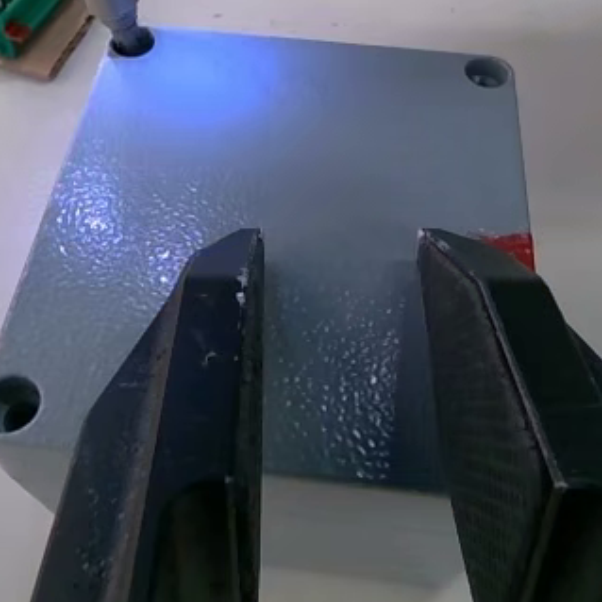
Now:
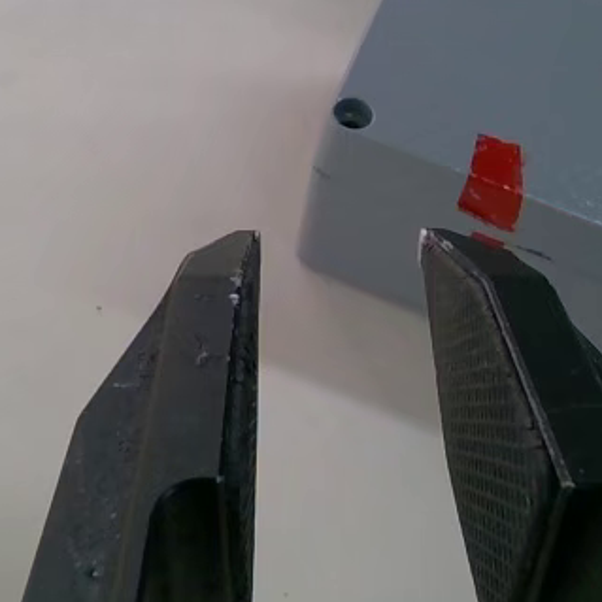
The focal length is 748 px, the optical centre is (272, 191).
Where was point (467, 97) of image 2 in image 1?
hidden
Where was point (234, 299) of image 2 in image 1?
on the gripper
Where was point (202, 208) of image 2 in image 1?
out of view
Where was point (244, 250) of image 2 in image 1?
on the gripper
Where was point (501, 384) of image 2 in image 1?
on the gripper
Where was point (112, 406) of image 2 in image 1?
on the gripper
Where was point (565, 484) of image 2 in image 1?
on the gripper
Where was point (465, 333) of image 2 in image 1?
on the gripper
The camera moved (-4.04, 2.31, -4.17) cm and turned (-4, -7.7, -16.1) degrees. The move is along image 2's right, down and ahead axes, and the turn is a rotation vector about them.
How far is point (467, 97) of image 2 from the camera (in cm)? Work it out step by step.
In image 1: hidden, so can't triangulate
Depth by eye ≈ 14.4 cm
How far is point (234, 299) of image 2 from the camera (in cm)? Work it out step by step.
In image 1: it moves with the camera, so can't triangulate
Depth by eye ≈ 7.4 cm
